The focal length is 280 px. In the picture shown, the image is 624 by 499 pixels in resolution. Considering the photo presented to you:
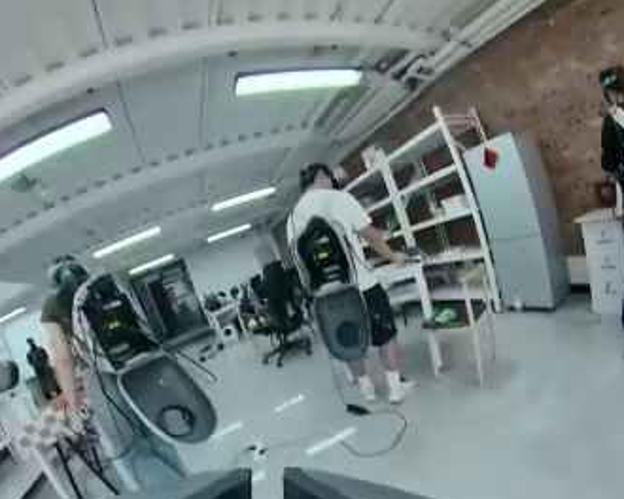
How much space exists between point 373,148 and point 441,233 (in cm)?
135.5

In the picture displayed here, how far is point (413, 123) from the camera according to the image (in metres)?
3.684

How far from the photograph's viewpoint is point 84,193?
2950 mm

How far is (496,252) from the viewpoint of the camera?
8.330 ft

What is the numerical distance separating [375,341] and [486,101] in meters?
2.766

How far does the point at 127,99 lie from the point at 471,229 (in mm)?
3722

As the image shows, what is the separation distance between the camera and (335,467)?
117.5cm

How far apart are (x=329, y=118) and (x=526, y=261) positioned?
276.5cm

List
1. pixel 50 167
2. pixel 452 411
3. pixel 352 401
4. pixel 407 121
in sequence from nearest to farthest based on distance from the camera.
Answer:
pixel 452 411 < pixel 352 401 < pixel 50 167 < pixel 407 121

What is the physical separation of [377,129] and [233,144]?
202.5 centimetres

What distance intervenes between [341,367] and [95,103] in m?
3.140

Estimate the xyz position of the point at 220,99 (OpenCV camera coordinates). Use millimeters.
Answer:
(-870, -1566, 2794)

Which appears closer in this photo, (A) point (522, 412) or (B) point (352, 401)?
(A) point (522, 412)

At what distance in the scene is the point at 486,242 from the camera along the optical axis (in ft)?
8.567

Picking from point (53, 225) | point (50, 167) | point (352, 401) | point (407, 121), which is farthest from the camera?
point (407, 121)

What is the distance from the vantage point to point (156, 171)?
3.357 m

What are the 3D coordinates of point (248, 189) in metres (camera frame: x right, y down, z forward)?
(-1.086, -1.071, 5.042)

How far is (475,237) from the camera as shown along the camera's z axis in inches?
128.94

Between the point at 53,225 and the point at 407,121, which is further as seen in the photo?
the point at 407,121

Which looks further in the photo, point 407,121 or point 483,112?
point 407,121

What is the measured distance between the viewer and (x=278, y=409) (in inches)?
79.30

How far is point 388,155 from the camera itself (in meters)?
3.397

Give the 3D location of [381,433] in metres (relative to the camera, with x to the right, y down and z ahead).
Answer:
(0.422, 0.998, 1.363)
